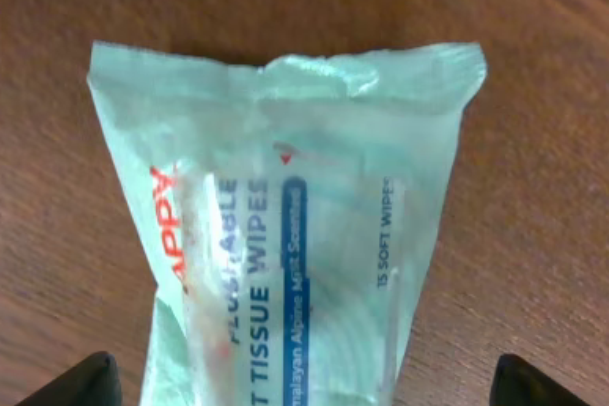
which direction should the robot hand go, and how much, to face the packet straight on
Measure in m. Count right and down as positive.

[0.000, -0.016]

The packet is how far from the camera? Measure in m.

0.086

